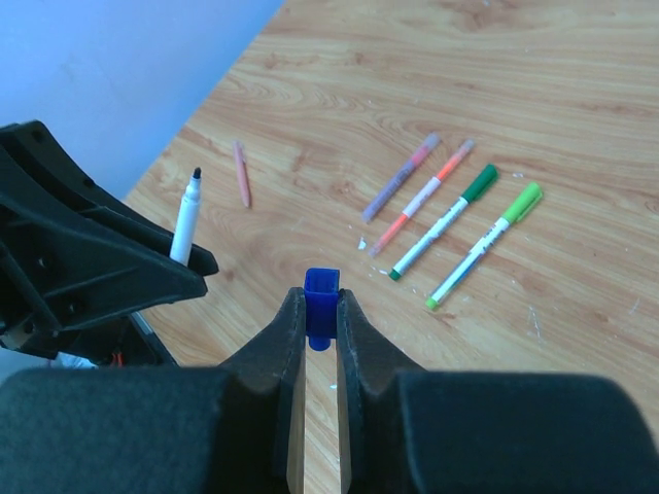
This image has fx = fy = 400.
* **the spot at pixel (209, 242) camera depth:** 53 centimeters
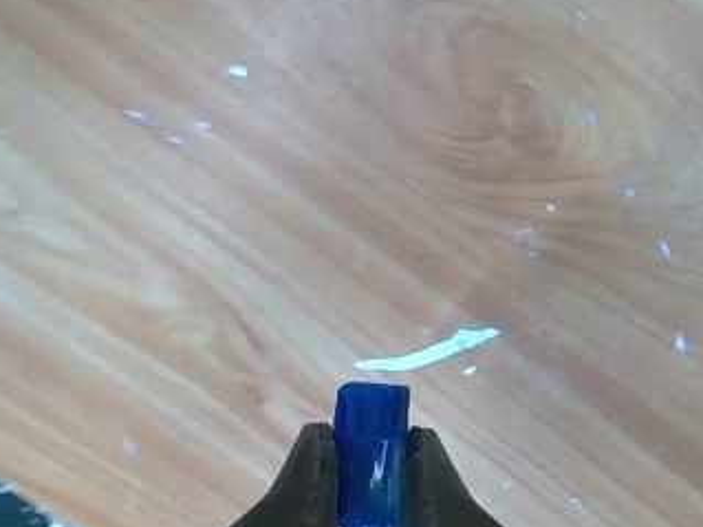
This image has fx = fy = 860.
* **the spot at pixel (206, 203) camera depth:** 19 centimeters
